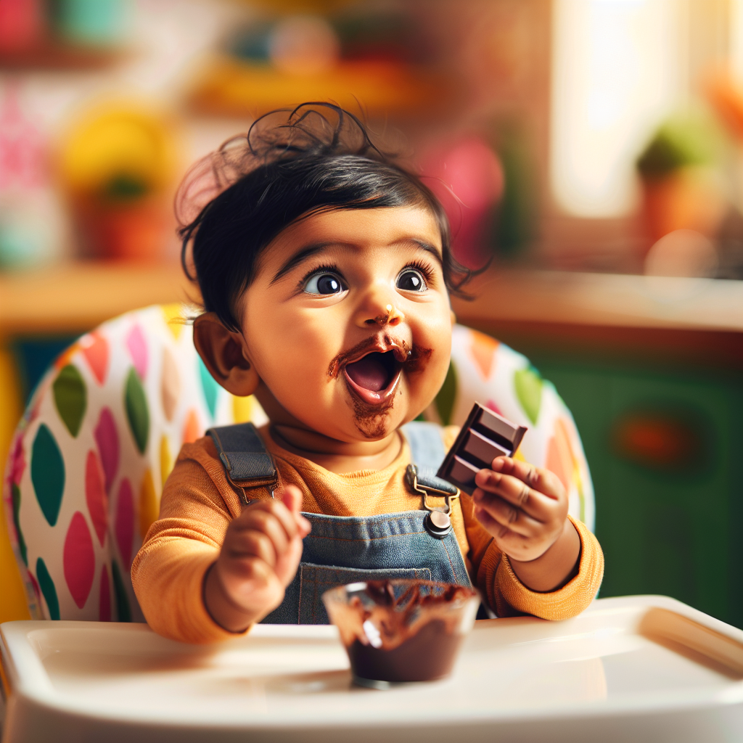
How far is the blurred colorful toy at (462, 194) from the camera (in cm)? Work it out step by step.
Endpoints: (439, 144), (488, 259)
True span: about 27.1 cm
Span in pixels = sqrt((488 - 439)^2 + (259 - 144)^2) = 125 px
Focal length: about 910 px
Depth = focal length * true span / span in pixels = 910 * 27.1 / 125 = 197.3 cm
